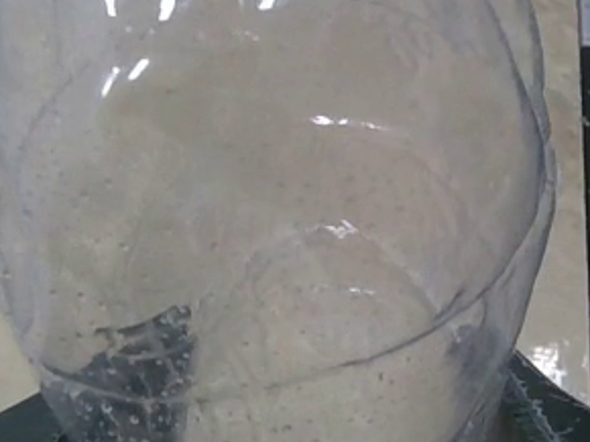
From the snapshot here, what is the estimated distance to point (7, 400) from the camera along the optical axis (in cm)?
41.0

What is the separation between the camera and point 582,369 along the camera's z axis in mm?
391

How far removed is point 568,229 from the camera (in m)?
0.430

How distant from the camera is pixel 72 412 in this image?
100 mm
